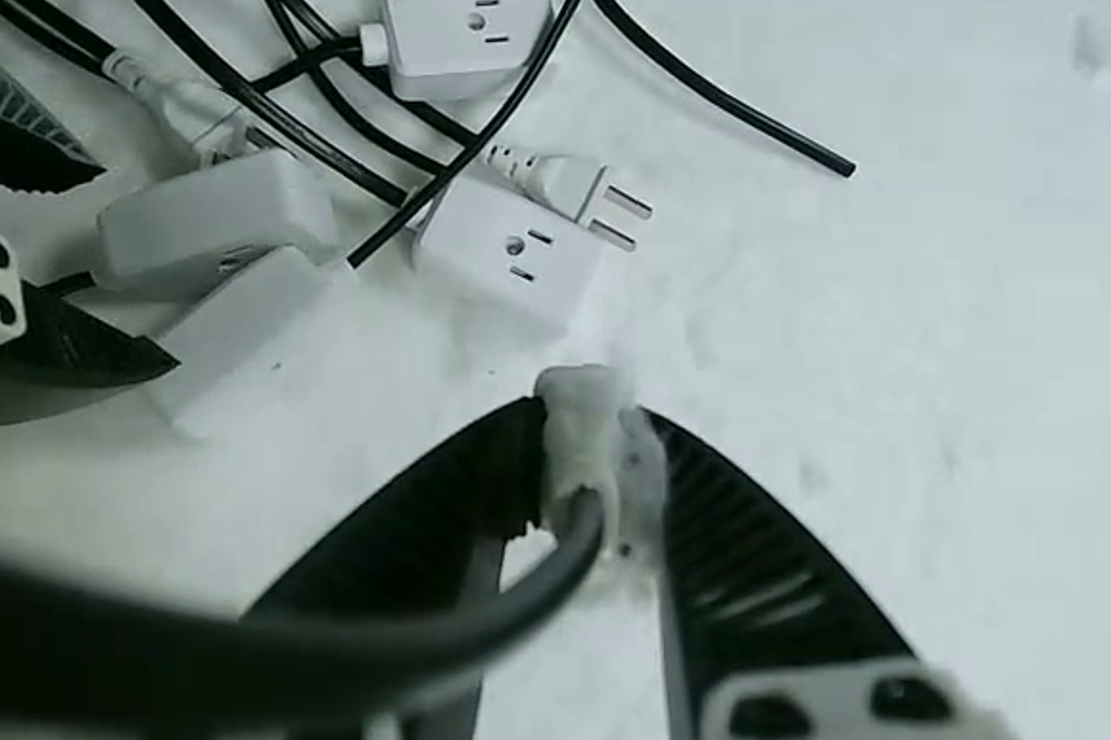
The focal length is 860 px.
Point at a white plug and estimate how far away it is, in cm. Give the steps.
Position in the image: (455, 41)
Edge pixels: (363, 46), (541, 34)
Apparent size = √((541 - 363)² + (46 - 34)²) = 178 px
True size ≈ 4.9 cm
Distance from the camera = focal length · true size / apparent size = 860 · 4.9 / 178 = 23.7 cm
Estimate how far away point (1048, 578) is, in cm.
27.9
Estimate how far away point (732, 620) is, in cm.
9.3
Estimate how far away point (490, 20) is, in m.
0.245
